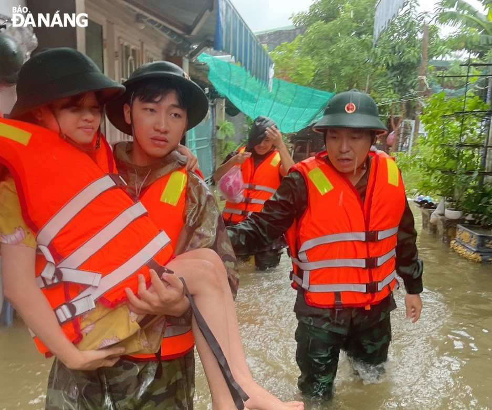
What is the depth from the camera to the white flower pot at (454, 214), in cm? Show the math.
Edges: (444, 212), (462, 216)
Physical size parallel to the image plane ≈ 24.0 cm
Size in the image = √((462 − 444)² + (216 − 212)²) = 18 px
Focal length ≈ 430 px
Distance = focal length × physical size / size in the image = 430 × 24.0 / 18 = 573.3 cm
